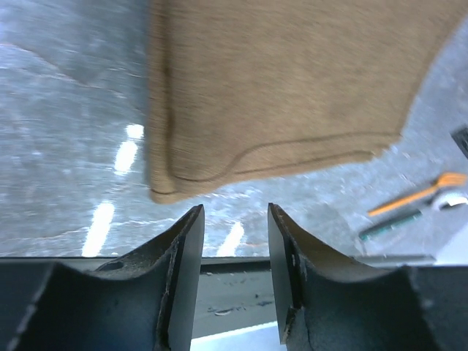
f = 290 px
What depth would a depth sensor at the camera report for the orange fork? That's 423 mm.
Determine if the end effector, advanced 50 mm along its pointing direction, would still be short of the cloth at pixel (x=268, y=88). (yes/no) Yes.
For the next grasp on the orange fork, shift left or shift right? From what I can see, right.
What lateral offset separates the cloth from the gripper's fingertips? 22 mm to the right.
